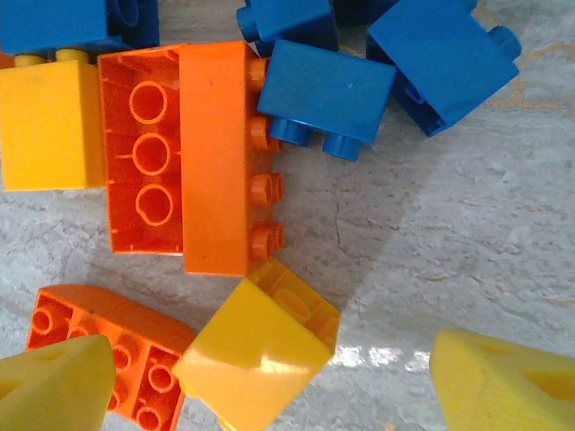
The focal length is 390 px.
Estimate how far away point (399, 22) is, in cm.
9.3
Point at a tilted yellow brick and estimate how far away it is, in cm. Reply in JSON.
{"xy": [257, 364], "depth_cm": 10.8}
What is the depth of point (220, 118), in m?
0.11
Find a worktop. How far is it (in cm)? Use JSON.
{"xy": [447, 264], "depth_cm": 12.4}
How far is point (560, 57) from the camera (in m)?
0.11
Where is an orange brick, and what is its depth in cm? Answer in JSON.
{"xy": [134, 365], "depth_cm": 13.1}
